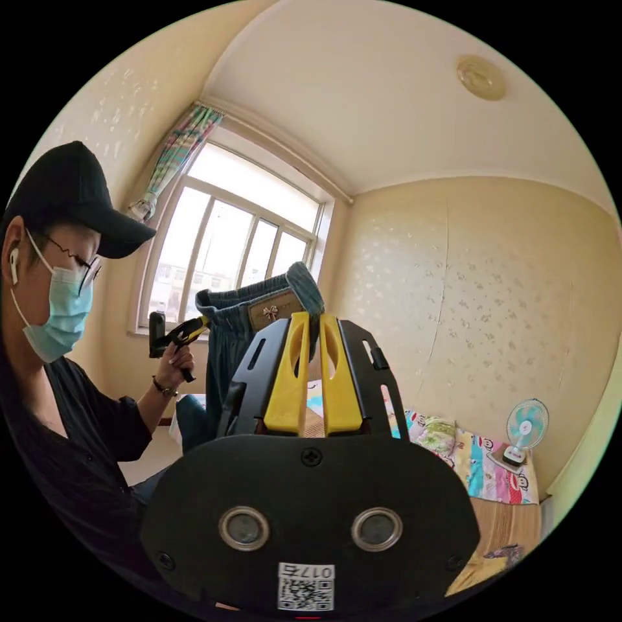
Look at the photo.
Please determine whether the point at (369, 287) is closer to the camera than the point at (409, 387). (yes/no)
No.
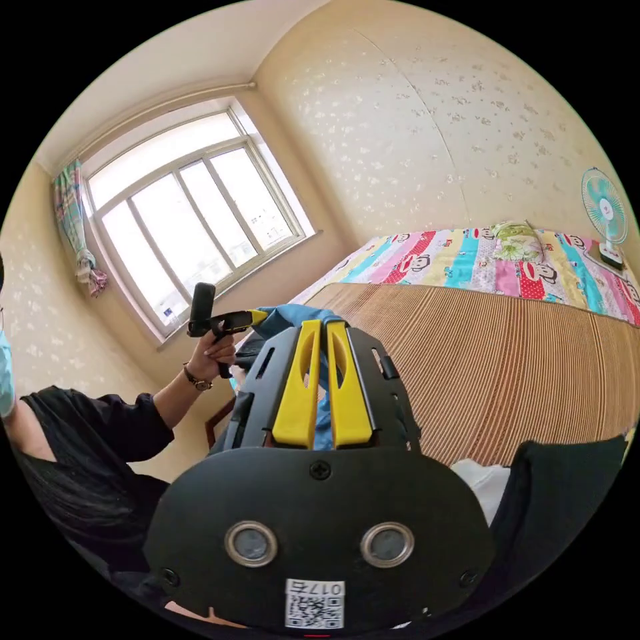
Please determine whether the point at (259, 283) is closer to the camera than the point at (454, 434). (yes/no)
No.
